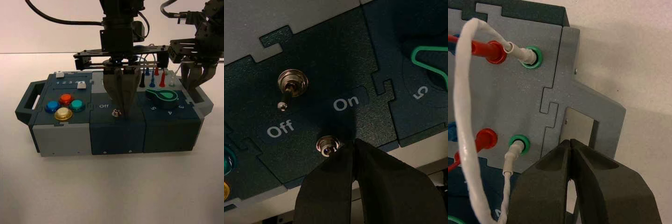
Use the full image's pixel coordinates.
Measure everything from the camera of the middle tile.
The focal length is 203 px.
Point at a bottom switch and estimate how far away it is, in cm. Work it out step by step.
Location: (328, 146)
Opposite edges: (321, 152), (335, 137)
Span in the image = √((335 - 321)² + (152 - 137)²) = 21 px
Real span ≈ 1.5 cm
Depth = focal length · real span / span in the image = 203 · 1.5 / 21 = 14.5 cm
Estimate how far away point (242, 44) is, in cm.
10.1
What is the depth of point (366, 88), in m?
0.127
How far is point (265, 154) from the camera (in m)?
0.143
